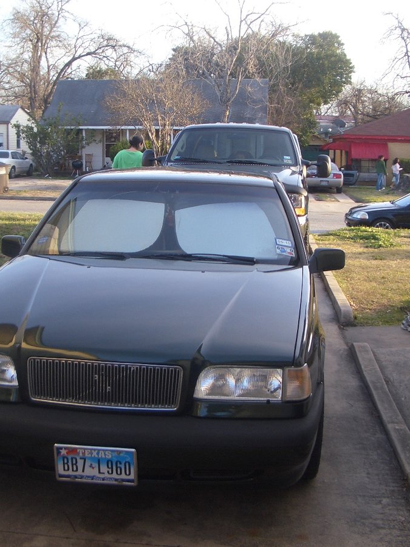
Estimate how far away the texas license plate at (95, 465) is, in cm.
275.0
